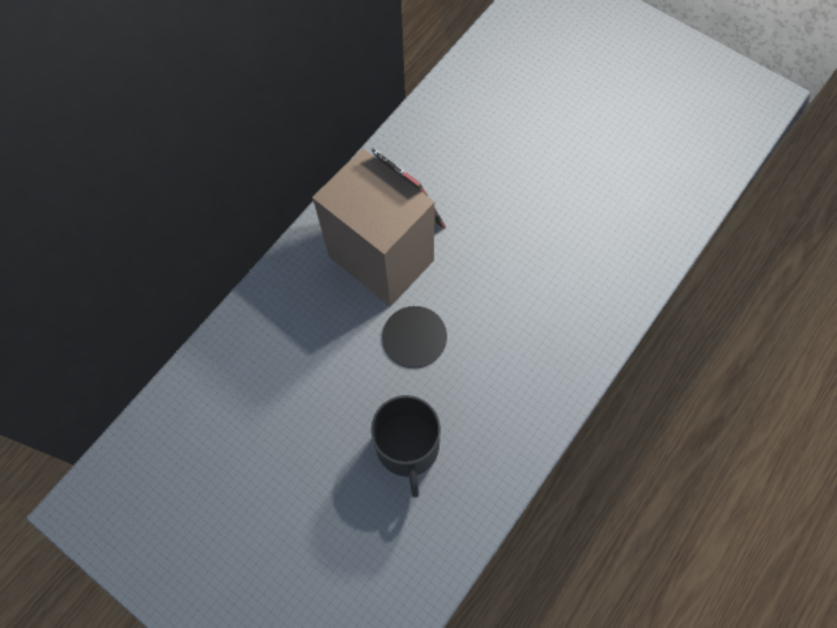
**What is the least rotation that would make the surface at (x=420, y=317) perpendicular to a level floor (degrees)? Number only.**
90

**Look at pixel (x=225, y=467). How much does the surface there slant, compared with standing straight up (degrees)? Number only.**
90

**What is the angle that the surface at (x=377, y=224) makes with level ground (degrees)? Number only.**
0

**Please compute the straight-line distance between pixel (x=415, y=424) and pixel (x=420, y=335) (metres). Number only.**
0.13

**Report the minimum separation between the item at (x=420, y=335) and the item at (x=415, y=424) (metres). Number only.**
0.07

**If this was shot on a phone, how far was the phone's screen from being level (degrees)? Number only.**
21

